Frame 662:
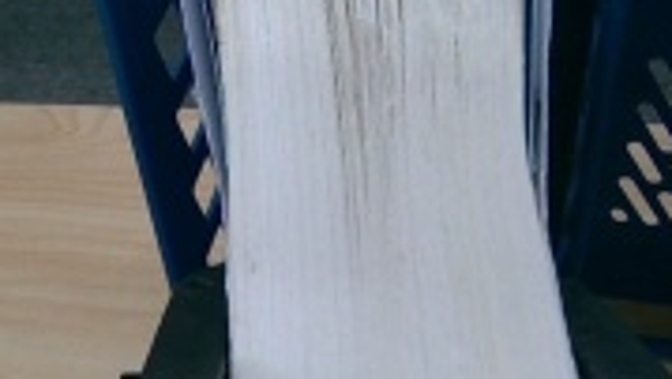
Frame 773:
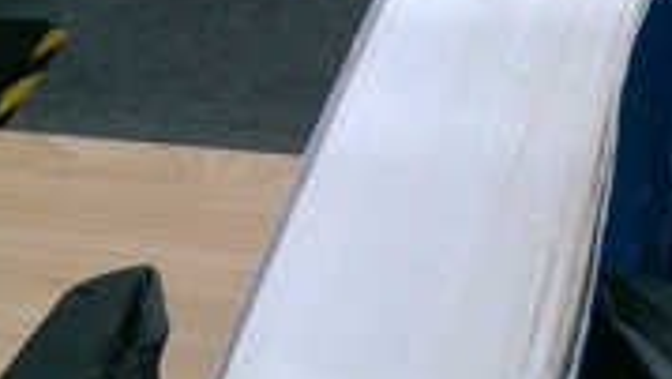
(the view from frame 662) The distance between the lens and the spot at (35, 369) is 36.7 centimeters.
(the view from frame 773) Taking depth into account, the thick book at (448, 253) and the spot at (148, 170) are 38.5 centimeters apart.
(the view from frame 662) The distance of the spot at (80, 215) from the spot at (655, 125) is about 27.9 centimeters.
